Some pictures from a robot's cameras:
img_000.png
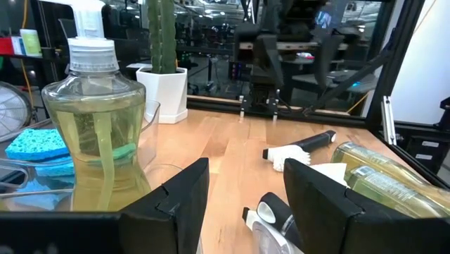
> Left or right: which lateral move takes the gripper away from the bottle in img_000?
right
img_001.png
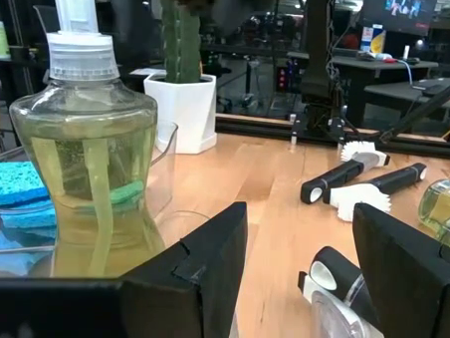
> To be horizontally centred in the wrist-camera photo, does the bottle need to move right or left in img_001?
right
